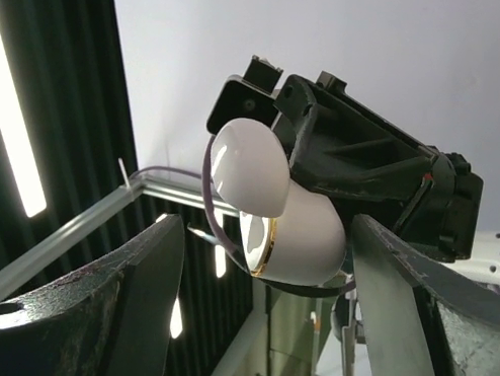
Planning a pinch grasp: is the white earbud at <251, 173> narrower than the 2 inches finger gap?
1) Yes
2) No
1)
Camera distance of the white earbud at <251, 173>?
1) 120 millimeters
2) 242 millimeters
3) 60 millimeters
1)
